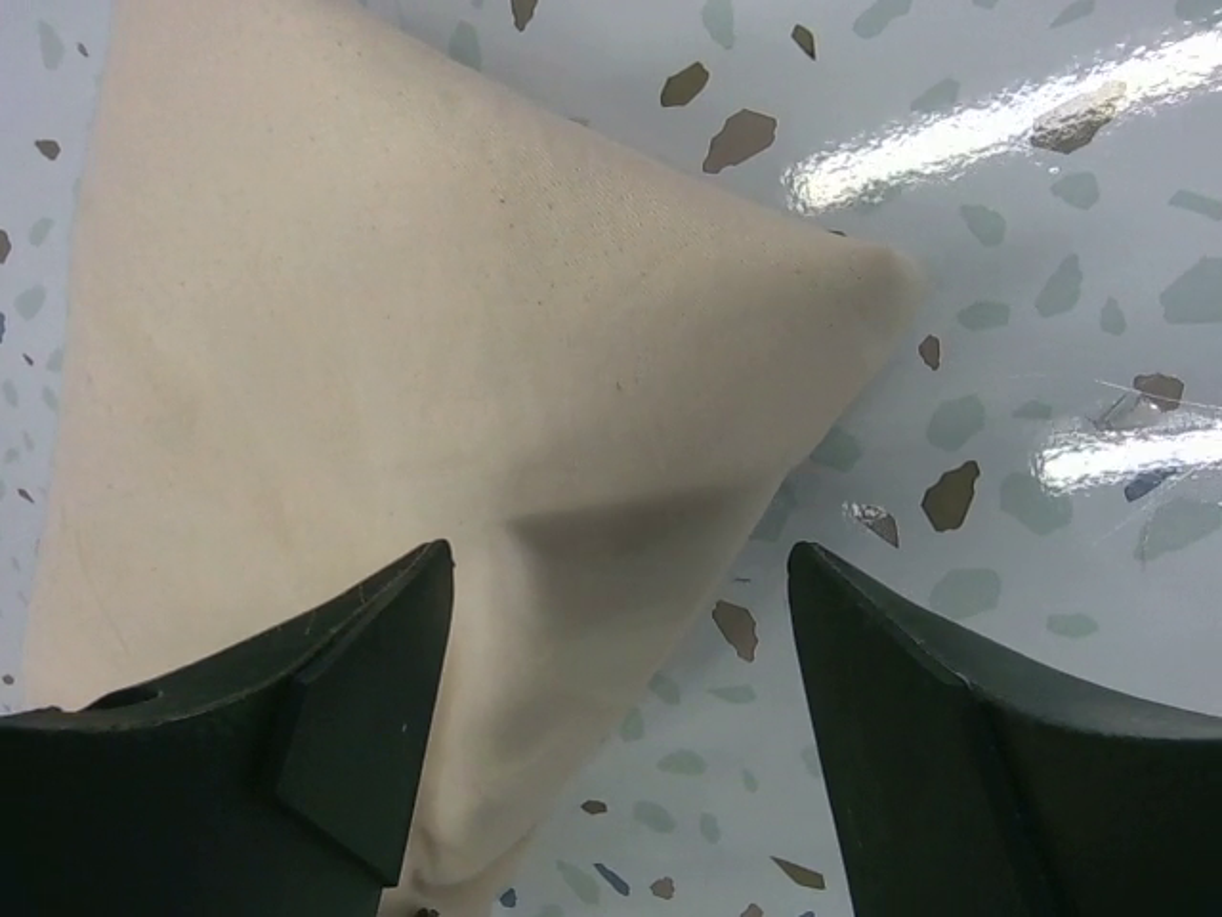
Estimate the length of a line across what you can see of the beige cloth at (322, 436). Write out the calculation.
True size ~ 18.3 cm
Opposite edges: (70, 320), (700, 611)
Size in the image = sqrt((700 - 70)**2 + (611 - 320)**2) = 694 px
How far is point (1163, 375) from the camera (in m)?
0.174
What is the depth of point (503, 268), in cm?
14.1
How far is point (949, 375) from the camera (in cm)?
19.0
